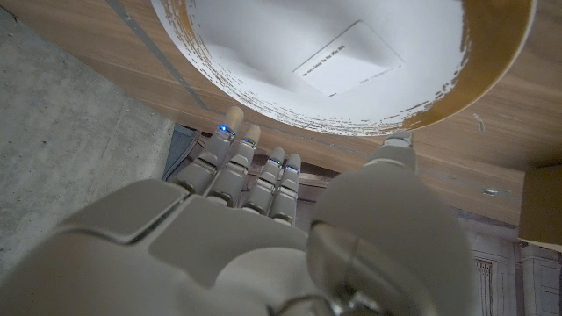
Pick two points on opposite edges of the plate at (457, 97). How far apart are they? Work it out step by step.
Physical size ≈ 26.0 cm
Edge pixels: (196, 68), (507, 68)
Apparent size = 507 - 196 = 311 px
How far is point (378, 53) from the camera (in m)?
0.147
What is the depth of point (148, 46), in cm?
24.3
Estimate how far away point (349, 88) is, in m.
0.196
